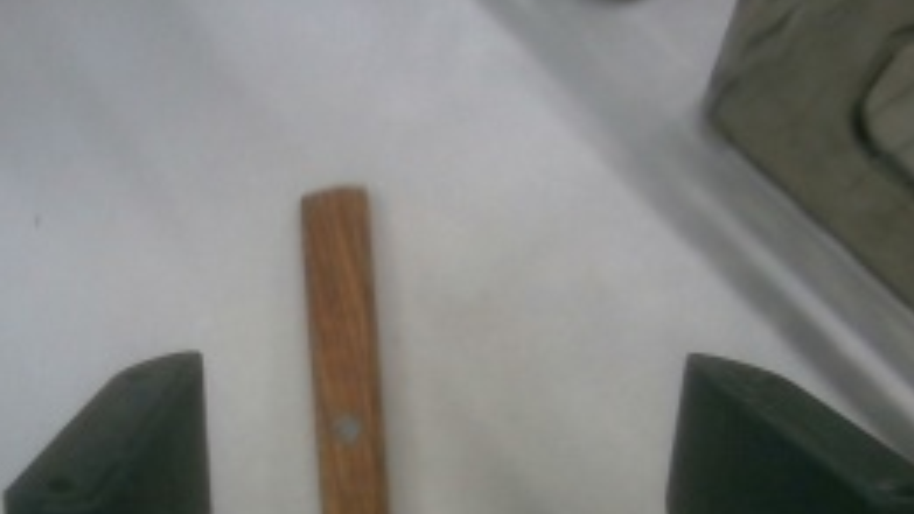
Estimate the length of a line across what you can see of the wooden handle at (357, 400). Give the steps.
Real span ≈ 1.4 cm
Edge pixels: (318, 403), (380, 399)
Span in pixels = √((380 − 318)² + (403 − 399)²) = 62 px
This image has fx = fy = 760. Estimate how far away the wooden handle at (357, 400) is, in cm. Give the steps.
Depth = focal length × real span / span in pixels = 760 × 1.4 / 62 = 17.2 cm
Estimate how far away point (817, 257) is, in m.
0.168
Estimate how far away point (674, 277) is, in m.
0.173
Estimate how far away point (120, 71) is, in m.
0.219
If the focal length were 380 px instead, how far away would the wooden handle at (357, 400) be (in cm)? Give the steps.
Depth = focal length × real span / span in pixels = 380 × 1.4 / 62 = 8.6 cm
